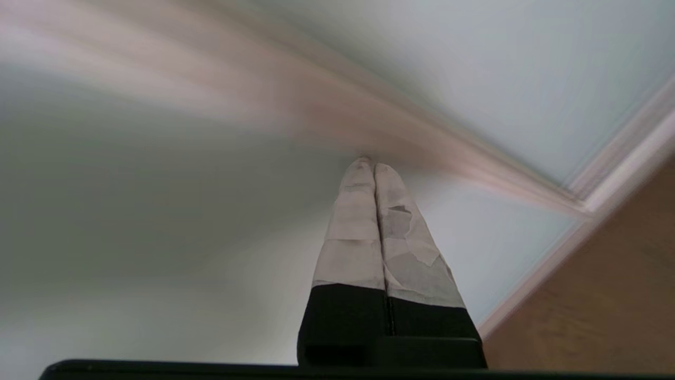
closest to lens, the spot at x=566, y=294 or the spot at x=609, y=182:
spot at x=609, y=182
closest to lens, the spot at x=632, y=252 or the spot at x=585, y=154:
spot at x=585, y=154
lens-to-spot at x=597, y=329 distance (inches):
20
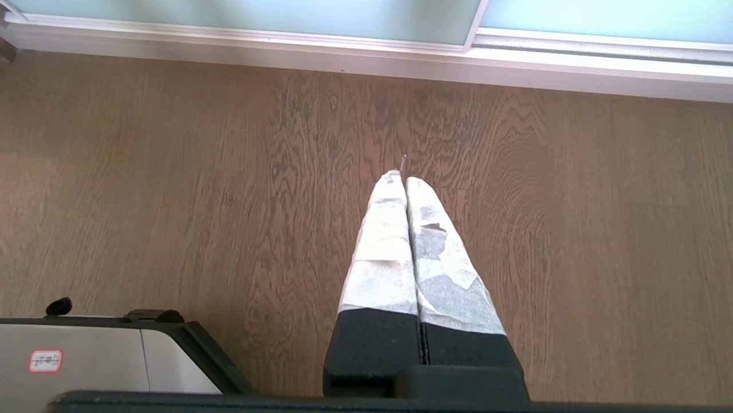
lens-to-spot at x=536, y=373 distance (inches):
25
